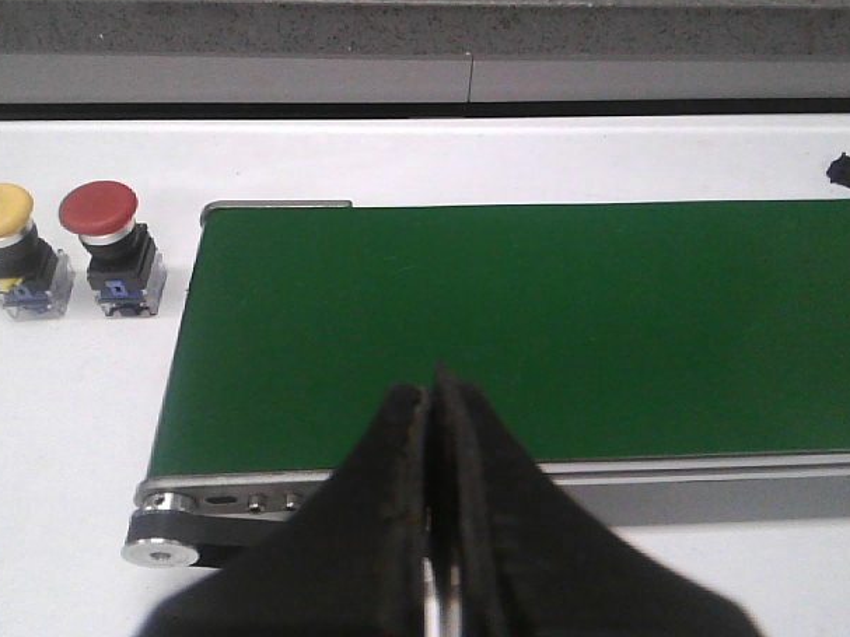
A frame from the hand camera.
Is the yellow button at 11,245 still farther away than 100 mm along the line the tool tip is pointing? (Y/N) Y
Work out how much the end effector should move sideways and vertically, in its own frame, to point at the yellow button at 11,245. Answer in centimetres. To center the yellow button at 11,245 on the tool axis, the gripper moves 21.0 cm left and 4.0 cm down.
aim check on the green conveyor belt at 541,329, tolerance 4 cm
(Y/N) N
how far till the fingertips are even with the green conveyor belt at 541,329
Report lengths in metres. Around 0.195 m forward.
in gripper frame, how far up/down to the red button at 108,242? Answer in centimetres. The up/down offset of the red button at 108,242 from the tool axis, in the end effector's frame, is 3.9 cm down.
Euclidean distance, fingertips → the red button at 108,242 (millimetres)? Estimated at 296 mm.
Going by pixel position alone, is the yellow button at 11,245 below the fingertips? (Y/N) N.
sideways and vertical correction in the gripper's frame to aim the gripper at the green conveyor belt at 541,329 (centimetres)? The alignment correction needed for the green conveyor belt at 541,329 in the gripper's own frame is 5.5 cm right and 6.6 cm down.
